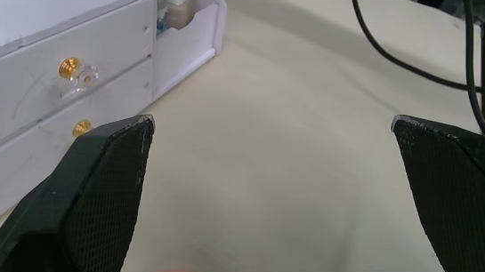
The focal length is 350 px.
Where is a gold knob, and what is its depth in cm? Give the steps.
Pixel: (70, 65)
Edges: (60, 75), (76, 59)
Apparent span = √((76 - 60)² + (75 - 59)²) = 23 px
Actual span ≈ 1.4 cm
Distance = focal length × actual span / apparent span = 350 × 1.4 / 23 = 21.3 cm
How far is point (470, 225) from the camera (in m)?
0.068
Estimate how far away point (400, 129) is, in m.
0.100
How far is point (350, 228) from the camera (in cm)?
27.5
